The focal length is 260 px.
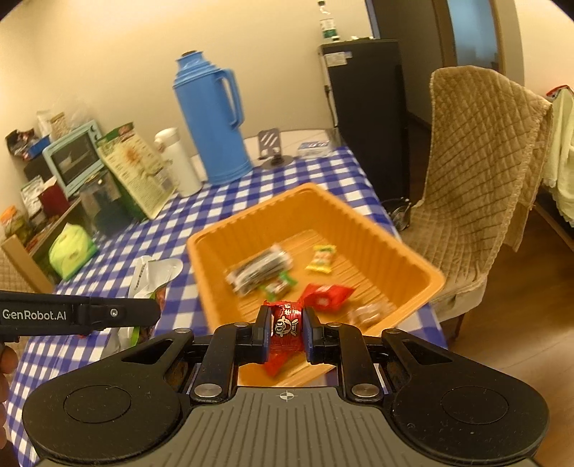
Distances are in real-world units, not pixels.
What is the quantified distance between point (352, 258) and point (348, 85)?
0.814 meters

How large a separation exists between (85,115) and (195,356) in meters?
1.727

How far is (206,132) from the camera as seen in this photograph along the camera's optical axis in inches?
23.44

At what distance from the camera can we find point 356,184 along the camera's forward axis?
0.513 meters

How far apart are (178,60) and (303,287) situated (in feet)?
1.961

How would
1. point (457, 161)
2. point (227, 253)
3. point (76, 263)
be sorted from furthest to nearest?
point (457, 161) → point (76, 263) → point (227, 253)

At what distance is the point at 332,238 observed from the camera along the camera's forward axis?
0.387m

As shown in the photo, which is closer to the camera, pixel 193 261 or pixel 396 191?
pixel 193 261

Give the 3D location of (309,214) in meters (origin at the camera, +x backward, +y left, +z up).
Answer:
(-0.425, -0.037, 0.054)

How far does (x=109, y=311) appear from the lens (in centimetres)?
12.0

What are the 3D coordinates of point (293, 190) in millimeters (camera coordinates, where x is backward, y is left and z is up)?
(-416, -11, 91)

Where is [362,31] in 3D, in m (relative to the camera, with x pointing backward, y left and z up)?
(-0.906, -0.354, 1.007)

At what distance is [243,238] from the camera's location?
404 millimetres

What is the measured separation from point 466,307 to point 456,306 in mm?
53

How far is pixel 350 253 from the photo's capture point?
352mm

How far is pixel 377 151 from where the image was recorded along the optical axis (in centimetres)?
101.6

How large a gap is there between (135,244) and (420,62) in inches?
122.42

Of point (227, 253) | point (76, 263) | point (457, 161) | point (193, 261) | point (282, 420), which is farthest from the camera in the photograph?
point (457, 161)

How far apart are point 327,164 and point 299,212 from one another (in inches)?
9.85

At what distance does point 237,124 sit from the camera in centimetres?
60.3

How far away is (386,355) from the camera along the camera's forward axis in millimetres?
81

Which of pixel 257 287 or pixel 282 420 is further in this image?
pixel 257 287

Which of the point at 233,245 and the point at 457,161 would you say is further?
the point at 457,161
